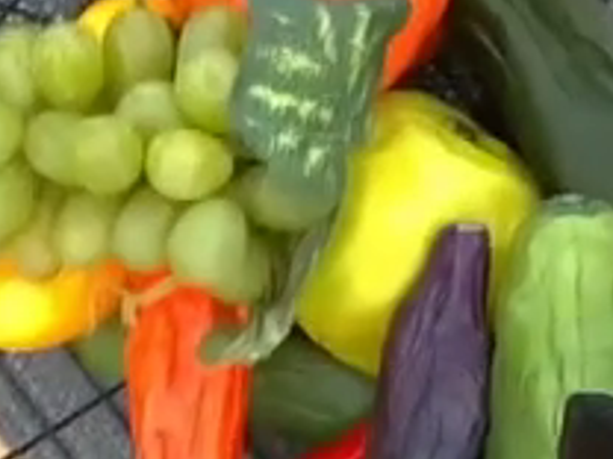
From the viewpoint of this photo, point <475, 63> is 27 cm away.
From the viewpoint of this photo, point <249, 254> is 23 cm away.
From the viewpoint of this photo, point <328, 169> is 22 cm away.
From the viewpoint of this photo, point <187, 304> is 25 cm away.
From the viewpoint of this photo, point <540, 445> is 20 cm away.
From the viewpoint of this photo, point <207, 195> is 22 cm away.
The scene depth at point <411, 210> is 23 cm.
